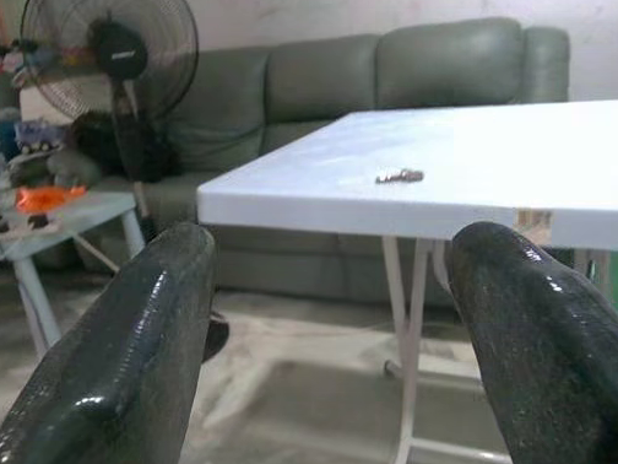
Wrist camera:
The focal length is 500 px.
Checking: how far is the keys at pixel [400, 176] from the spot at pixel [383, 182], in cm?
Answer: 3.2 centimetres.
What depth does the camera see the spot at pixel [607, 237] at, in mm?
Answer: 455 millimetres.
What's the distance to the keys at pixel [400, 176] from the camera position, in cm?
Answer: 61.4 centimetres.
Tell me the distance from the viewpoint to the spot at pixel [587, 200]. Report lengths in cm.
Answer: 47.7 centimetres.
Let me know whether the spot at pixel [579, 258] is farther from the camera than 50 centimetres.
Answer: Yes.
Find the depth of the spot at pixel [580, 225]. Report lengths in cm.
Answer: 46.0 centimetres.
